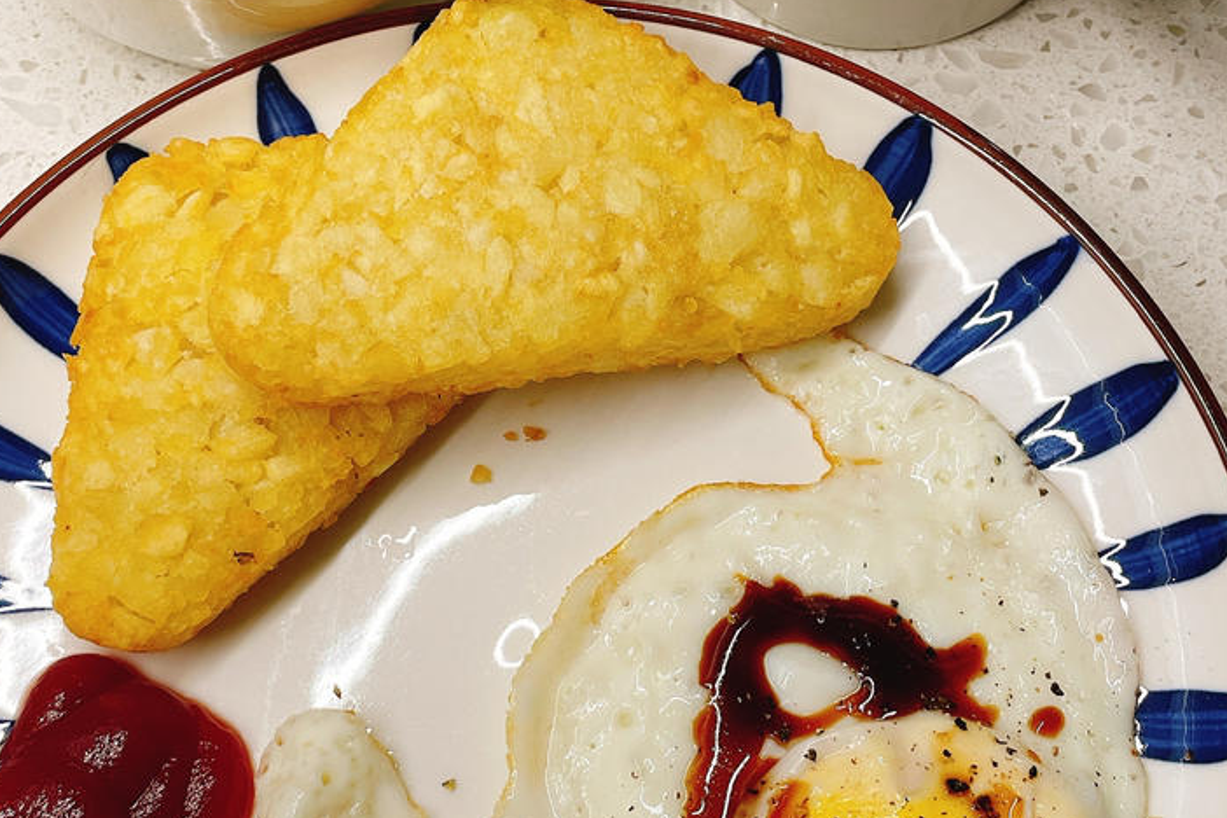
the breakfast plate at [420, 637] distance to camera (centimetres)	37.5
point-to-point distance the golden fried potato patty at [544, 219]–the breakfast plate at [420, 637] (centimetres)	6.8
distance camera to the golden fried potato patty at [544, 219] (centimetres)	35.6
